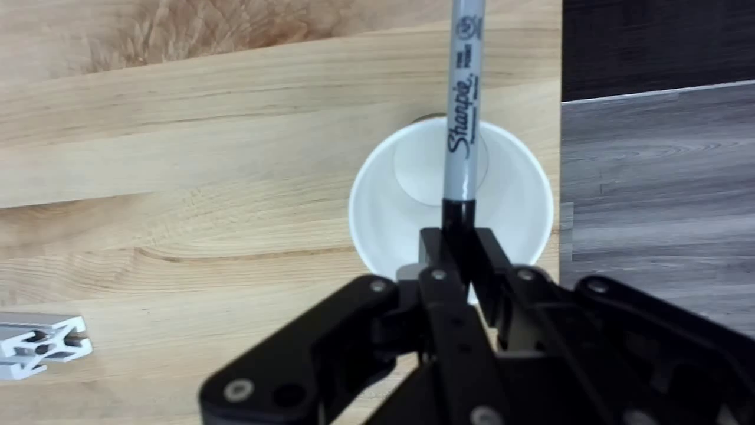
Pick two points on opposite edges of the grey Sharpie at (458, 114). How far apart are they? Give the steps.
Physical size ≈ 1.2 cm
Edge pixels: (447, 114), (479, 115)
Apparent size = √((479 − 447)² + (115 − 114)²) = 32 px
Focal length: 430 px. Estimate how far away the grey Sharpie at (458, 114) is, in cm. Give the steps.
Depth = focal length × physical size ÷ apparent size = 430 × 1.2 ÷ 32 = 16.1 cm
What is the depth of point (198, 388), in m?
0.383
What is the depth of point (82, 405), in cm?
40.3
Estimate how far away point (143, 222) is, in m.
0.326
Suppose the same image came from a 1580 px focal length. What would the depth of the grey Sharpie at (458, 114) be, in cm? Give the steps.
Depth = focal length × physical size ÷ apparent size = 1580 × 1.2 ÷ 32 = 59.2 cm
